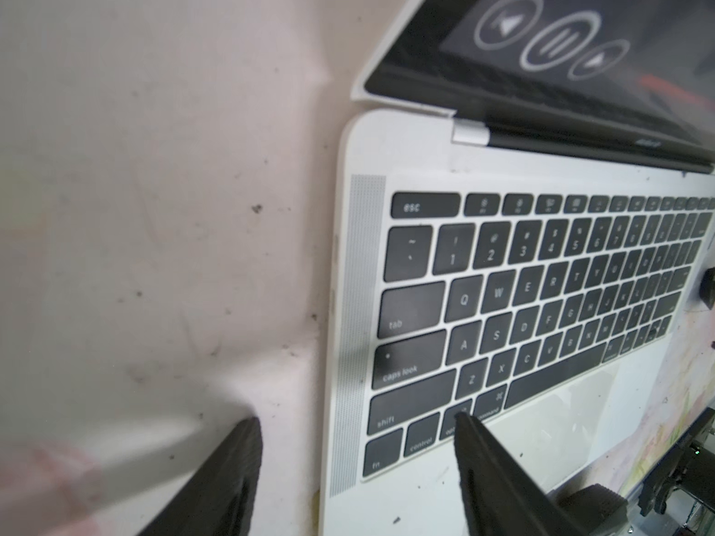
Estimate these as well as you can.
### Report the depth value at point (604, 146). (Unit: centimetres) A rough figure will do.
Its depth is about 12 centimetres.

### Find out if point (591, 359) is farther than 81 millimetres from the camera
yes

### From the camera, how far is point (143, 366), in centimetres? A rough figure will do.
It's about 7 centimetres away.

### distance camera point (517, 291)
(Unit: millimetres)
Somewhere near 123 millimetres.

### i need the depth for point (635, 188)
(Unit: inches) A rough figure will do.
Close to 6 inches.

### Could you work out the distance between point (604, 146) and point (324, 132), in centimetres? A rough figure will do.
Just about 12 centimetres.

